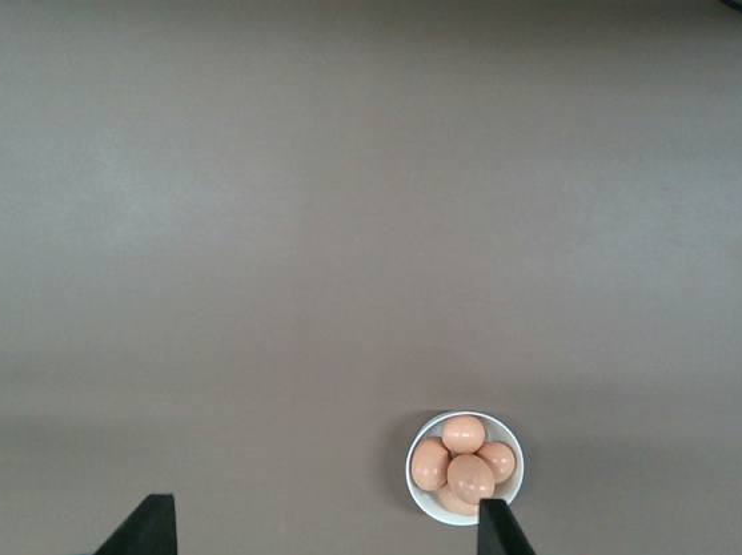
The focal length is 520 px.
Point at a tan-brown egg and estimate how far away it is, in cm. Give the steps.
Position in the image: (497, 453)
Opposite edges: (487, 442), (510, 476)
Span in pixels = sqrt((510 - 487)**2 + (476 - 442)**2) = 41 px
Physical span ~ 4.0 cm
Depth = focal length * physical span / span in pixels = 520 * 4.0 / 41 = 50.7 cm
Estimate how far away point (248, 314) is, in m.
0.54
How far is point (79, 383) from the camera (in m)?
0.54
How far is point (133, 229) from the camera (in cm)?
52.6
